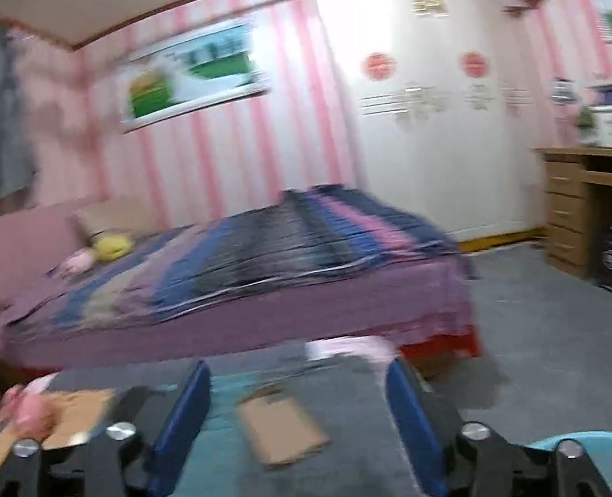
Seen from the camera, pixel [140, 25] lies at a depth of 250 cm.
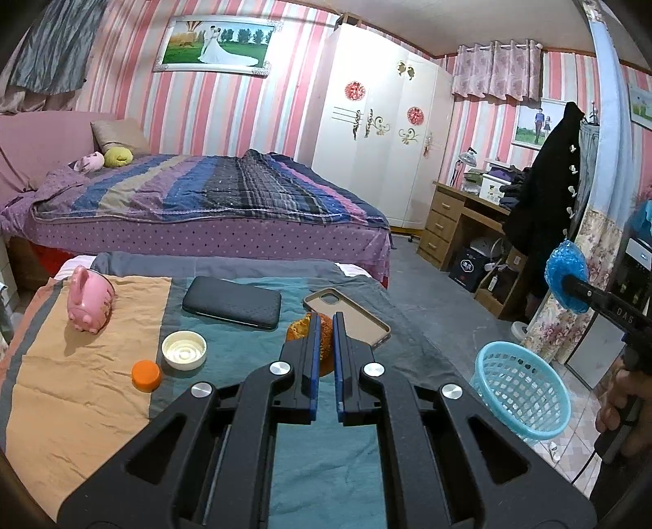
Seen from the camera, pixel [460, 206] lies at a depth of 188 cm.
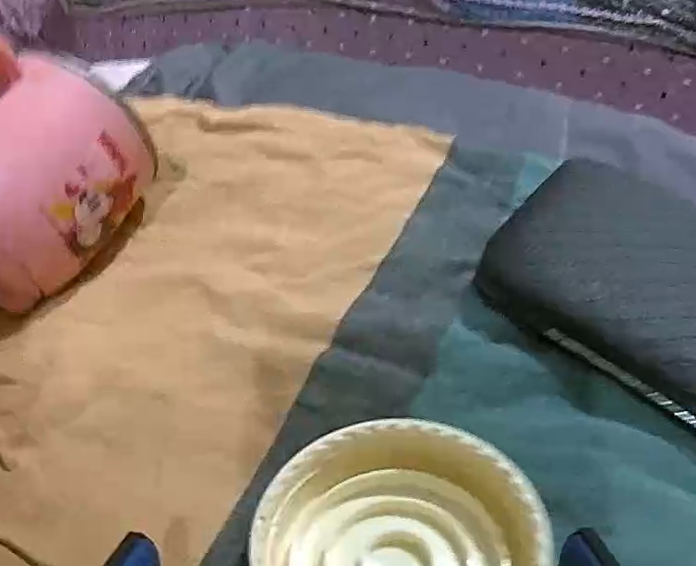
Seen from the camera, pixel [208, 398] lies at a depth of 14 cm.
